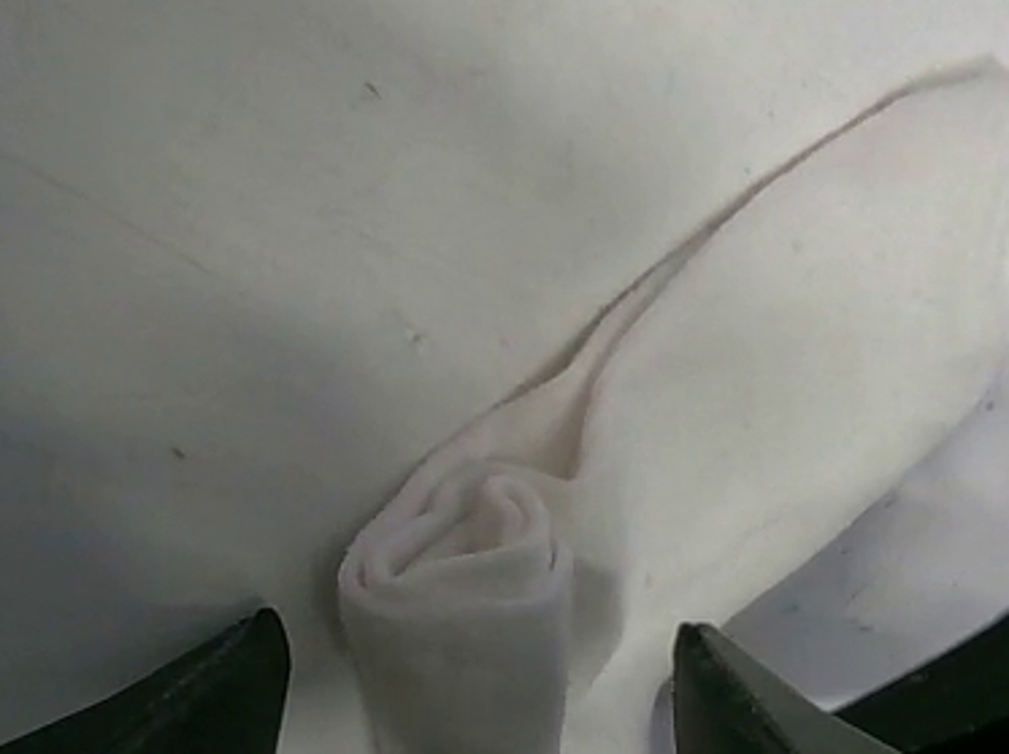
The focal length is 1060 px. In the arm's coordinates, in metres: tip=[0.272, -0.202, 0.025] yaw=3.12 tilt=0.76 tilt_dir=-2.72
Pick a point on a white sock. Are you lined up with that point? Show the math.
White sock: pixel (769, 379)
Where the gripper would land if it went straight down: (468, 640)
Gap right in the picture: about 0.083 m
Gap up in the picture: about 0.010 m
Picture right, in the arm's axes = (cos(yaw), sin(yaw)) = (cos(3.12), sin(3.12)) = (-1.000, 0.022)
Picture up, in the arm's axes = (-sin(yaw), cos(yaw)) = (-0.022, -1.000)
Move = gap right * picture right + gap up * picture up = 0.083 * (-1.000, 0.022) + 0.010 * (-0.022, -1.000) = (-0.083, -0.008) m
New position = tip + move = (0.272, -0.202) + (-0.083, -0.008) = (0.189, -0.210) m
Length of the move = sqrt((-0.083)^2 + (-0.008)^2) = 0.083 m
Lined up (within 0.02 m)? 0.083 >= 0.02, so no
